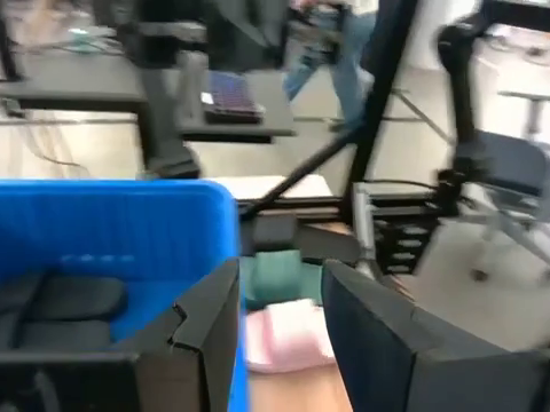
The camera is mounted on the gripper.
Tell me which of the office chair at <520, 172> and the point at <119, 299> sits nearer to the lens. Reply in plain English.
The point at <119, 299> is nearer the lens.

Tell me which of the point at <460, 285> and the point at <76, 345> sits nearer to the lens. Reply in plain English.
The point at <76, 345> is nearer the lens.

Tell me which of the point at <300, 291> and the point at <370, 296> sits nearer to the lens. Reply in plain English.
The point at <370, 296> is nearer the lens.

Tell me which of the point at <165, 182> and the point at <234, 53> sits nearer to the lens. Reply in plain English.
The point at <234, 53> is nearer the lens.

Please determine how far apart the office chair at <520, 172> and the point at <76, 345> are. Reply in plain English.
Roughly 182.4 cm in a straight line.

